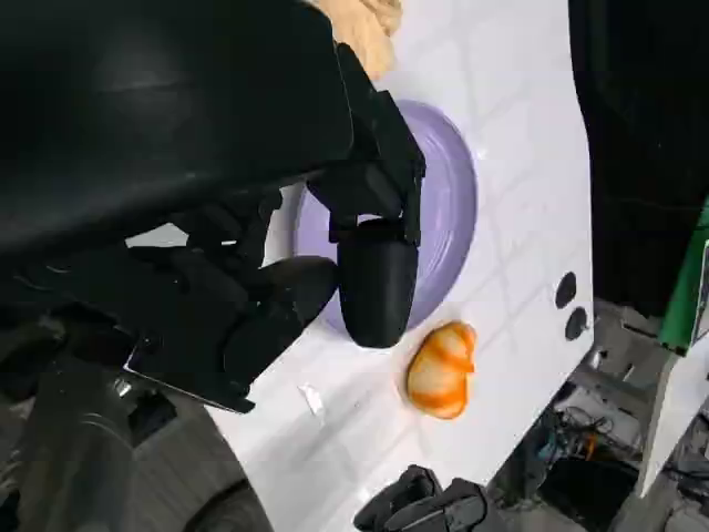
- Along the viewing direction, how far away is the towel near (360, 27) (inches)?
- roughly 10.0 inches
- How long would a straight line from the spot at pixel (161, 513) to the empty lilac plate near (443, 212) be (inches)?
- roughly 46.1 inches
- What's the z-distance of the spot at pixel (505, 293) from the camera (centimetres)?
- roughly 54.5 centimetres
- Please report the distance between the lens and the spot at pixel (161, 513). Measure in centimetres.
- roughly 113.2 centimetres
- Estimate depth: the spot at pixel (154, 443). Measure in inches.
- roughly 41.6 inches
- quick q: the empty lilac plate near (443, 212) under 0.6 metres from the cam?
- yes
